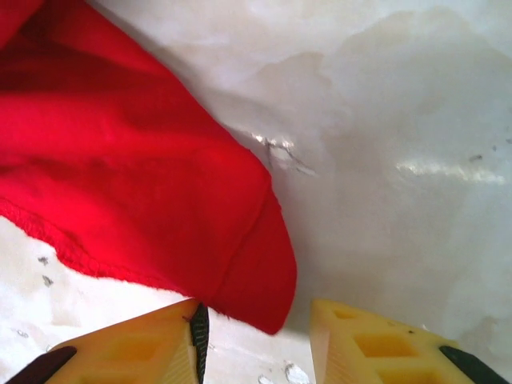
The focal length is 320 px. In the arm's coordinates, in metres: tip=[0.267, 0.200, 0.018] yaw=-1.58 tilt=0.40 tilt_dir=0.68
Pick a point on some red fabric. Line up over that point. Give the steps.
Red fabric: pixel (120, 174)
Going straight down, the gripper lands at: (258, 313)
Error right in the image ≈ -0.042 m
Error up in the image ≈ 0.041 m
Image right, in the arm's axes = (cos(yaw), sin(yaw)) = (cos(-1.58), sin(-1.58)) = (-0.009, -1.000)
Image up, in the arm's axes = (-sin(yaw), cos(yaw)) = (1.000, -0.009)
Move = error right × image right + error up × image up = -0.042 × (-0.009, -1.000) + 0.041 × (1.000, -0.009) = (0.041, 0.042) m
Target = tip + move = (0.267, 0.200) + (0.041, 0.042) = (0.308, 0.242) m
Distance to move = √(0.041² + 0.042²) = 0.059 m
Lined up to begin with (within 0.02 m)? 0.059 ≥ 0.02, so no
